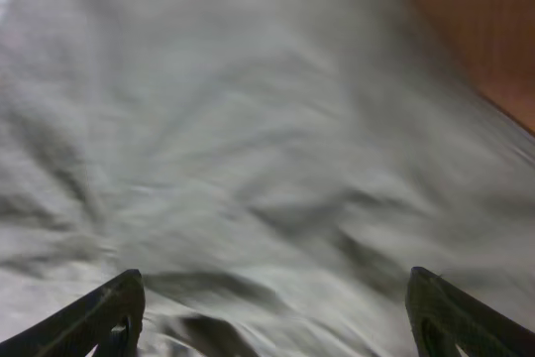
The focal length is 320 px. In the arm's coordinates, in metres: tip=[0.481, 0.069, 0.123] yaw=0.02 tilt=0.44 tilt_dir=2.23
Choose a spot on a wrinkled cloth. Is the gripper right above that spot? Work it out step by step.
Wrinkled cloth: at (250, 148)
Spot straight below the gripper: (325, 214)
Offset right in the image ≈ -0.054 m
Offset up in the image ≈ 0.045 m
Image right, in the arm's axes = (cos(yaw), sin(yaw)) = (cos(0.02), sin(0.02)) = (1.000, 0.020)
Image up, in the arm's axes = (-sin(yaw), cos(yaw)) = (-0.020, 1.000)
Move = offset right × image right + offset up × image up = -0.054 × (1.000, 0.020) + 0.045 × (-0.020, 1.000) = (-0.055, 0.044) m
Target = tip + move = (0.481, 0.069) + (-0.055, 0.044) = (0.426, 0.113) m
Distance to move = √((-0.055)² + 0.044²) = 0.070 m
Lined up (within 0.02 m)? 0.070 ≥ 0.02, so no
